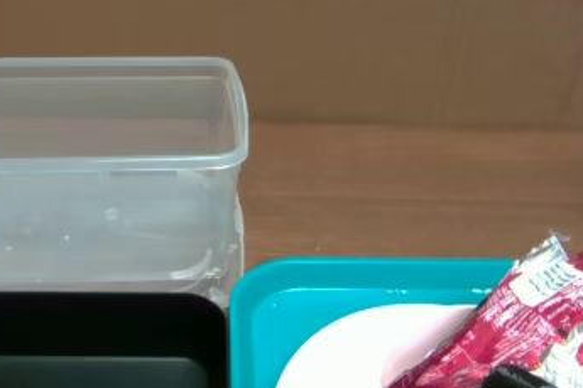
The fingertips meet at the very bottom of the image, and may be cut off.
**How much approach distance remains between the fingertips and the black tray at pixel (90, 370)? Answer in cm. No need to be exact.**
About 16 centimeters.

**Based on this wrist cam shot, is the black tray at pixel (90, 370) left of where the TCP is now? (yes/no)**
Yes.

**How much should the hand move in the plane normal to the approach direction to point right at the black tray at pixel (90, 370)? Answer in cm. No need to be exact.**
Left 7 centimeters and down 15 centimeters.

